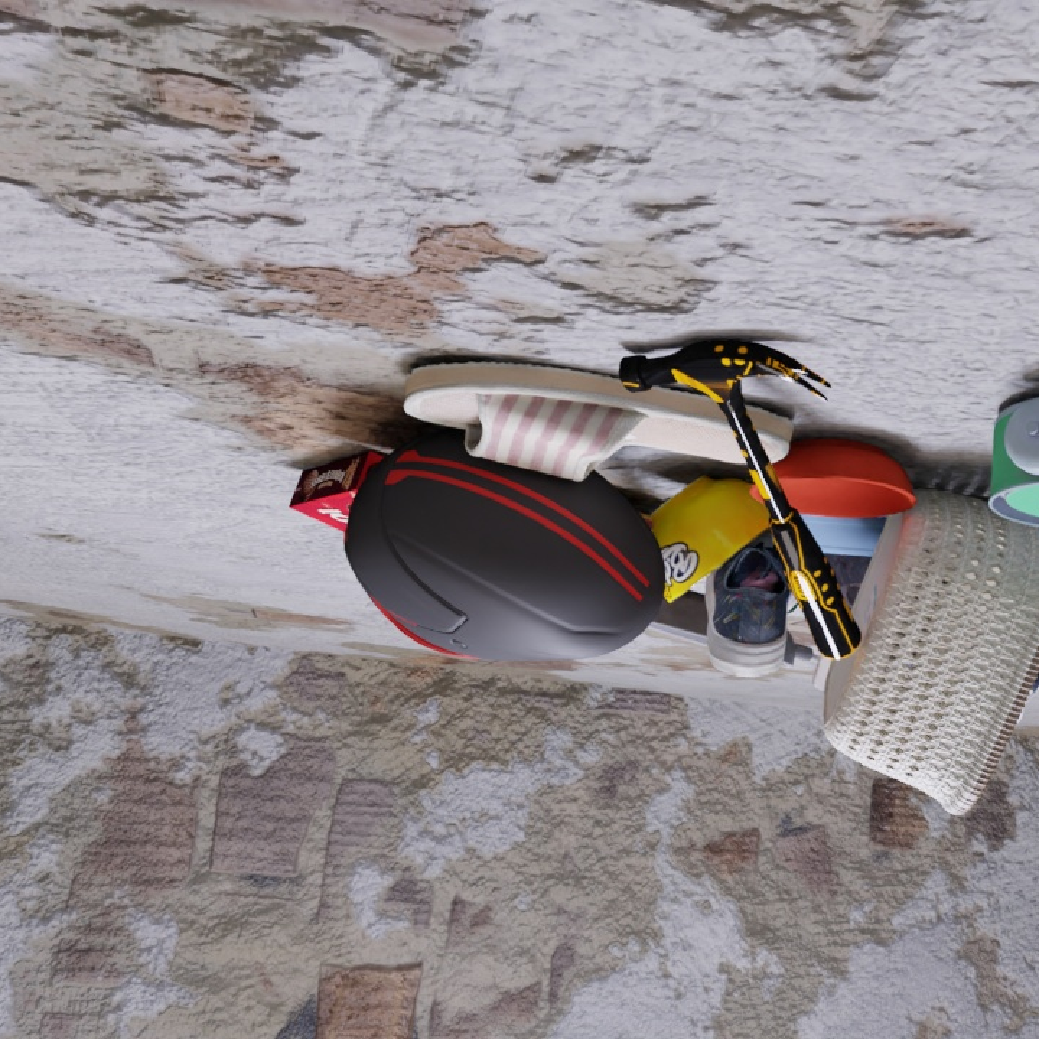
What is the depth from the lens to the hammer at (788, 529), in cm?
88.0
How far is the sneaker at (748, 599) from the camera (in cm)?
116.0
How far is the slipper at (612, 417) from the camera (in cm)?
89.4
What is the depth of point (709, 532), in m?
1.04
